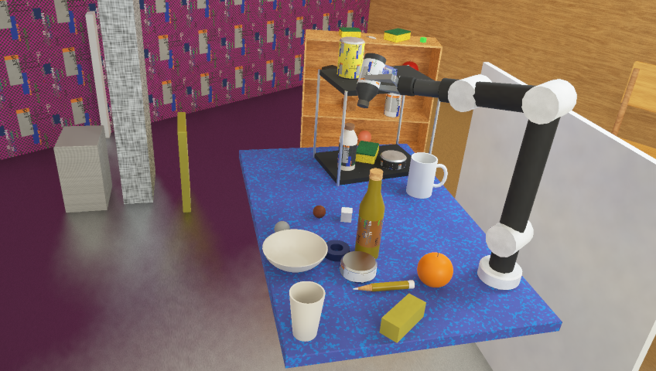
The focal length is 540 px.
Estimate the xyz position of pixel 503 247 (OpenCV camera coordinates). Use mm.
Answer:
(391, 139, 1204)

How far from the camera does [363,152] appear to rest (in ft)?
5.73

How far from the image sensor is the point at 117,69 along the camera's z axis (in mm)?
2430

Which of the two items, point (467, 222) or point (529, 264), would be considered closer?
point (467, 222)

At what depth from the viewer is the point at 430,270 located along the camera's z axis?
1.20m

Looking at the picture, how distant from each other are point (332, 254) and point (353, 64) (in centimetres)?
59.1

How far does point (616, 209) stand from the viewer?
4.351 ft

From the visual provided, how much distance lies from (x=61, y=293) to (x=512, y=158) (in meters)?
1.78

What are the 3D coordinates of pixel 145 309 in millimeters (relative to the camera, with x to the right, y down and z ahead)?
(-710, 482, 2092)

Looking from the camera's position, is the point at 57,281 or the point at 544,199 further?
the point at 57,281

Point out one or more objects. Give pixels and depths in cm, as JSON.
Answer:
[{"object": "block", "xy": [402, 318], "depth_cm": 108.3}, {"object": "bowl", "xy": [295, 250], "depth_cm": 132.3}, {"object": "can", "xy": [392, 160], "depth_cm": 170.8}, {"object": "marker", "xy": [387, 286], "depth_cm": 120.7}]

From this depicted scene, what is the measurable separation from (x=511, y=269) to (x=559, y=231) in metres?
0.38

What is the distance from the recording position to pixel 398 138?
6.229 feet

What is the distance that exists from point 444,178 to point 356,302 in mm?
586

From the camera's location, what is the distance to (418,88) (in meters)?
1.32

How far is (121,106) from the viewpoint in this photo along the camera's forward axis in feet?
8.24

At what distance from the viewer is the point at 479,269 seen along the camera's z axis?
1.28 m

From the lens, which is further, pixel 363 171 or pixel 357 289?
pixel 363 171
